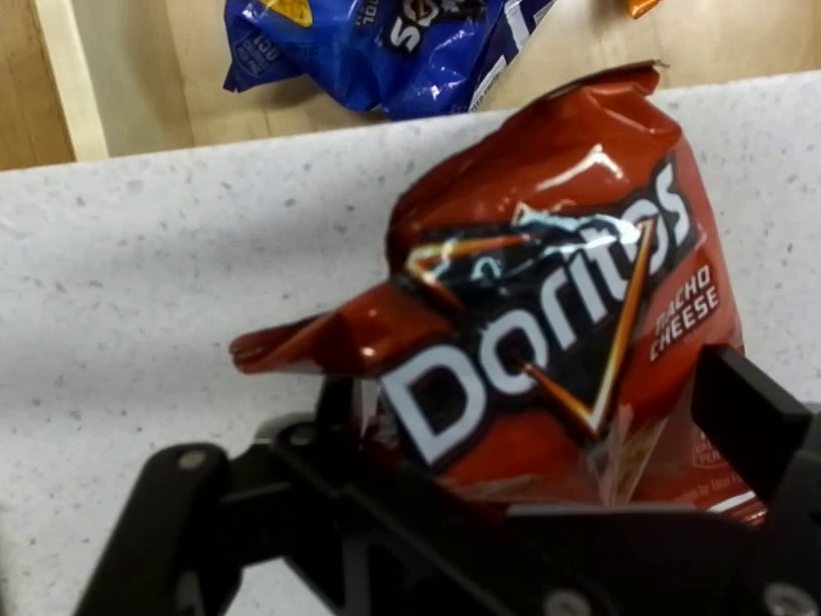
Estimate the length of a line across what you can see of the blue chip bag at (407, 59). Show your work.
True span ≈ 12.1 cm
Endpoints: (232, 59), (510, 59)
Span in the image = 510 − 232 = 278 px
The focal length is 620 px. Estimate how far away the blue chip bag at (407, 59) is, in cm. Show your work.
Distance = focal length × true span / span in the image = 620 × 12.1 / 278 = 27.0 cm
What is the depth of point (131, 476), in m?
0.20
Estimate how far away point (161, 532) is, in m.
0.09
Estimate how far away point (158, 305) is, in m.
0.18
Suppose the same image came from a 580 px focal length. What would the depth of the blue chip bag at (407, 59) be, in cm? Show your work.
Distance = focal length × true span / span in the image = 580 × 12.1 / 278 = 25.2 cm
